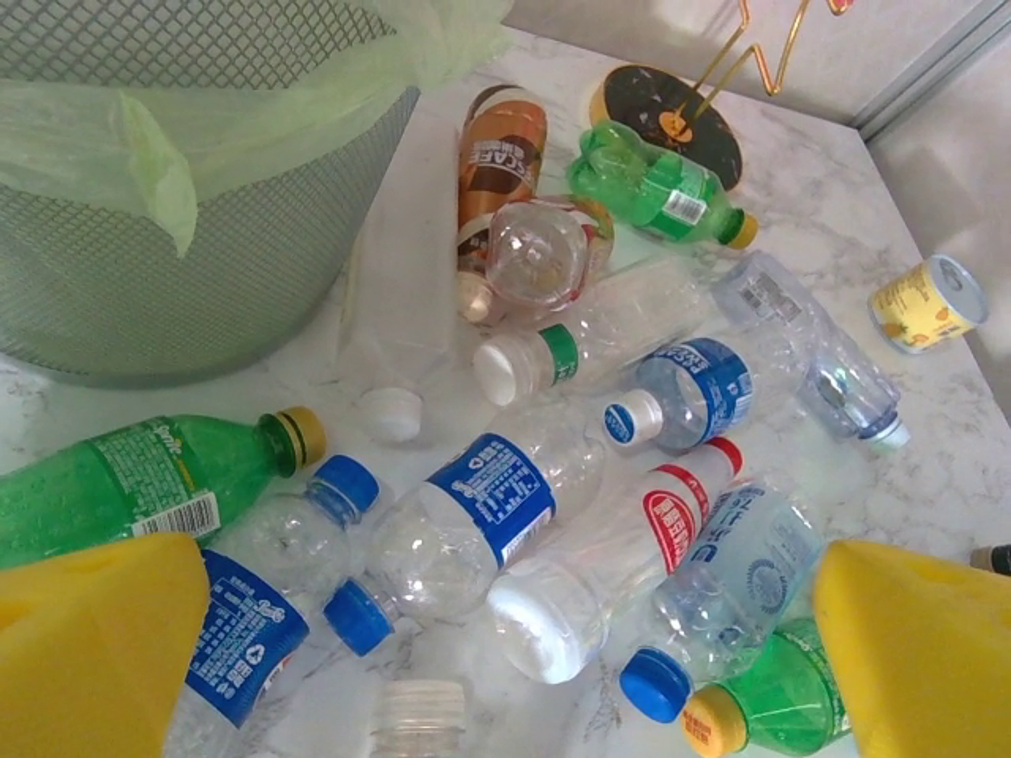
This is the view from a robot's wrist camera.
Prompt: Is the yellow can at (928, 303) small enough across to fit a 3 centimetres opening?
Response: No.

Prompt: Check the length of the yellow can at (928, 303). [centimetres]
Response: 9.8

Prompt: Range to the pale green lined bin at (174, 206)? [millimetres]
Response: 163

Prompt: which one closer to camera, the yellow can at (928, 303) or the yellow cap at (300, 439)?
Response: yellow cap

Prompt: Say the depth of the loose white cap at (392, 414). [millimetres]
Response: 305

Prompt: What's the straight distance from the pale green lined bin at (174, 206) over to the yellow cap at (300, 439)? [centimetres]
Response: 14.9

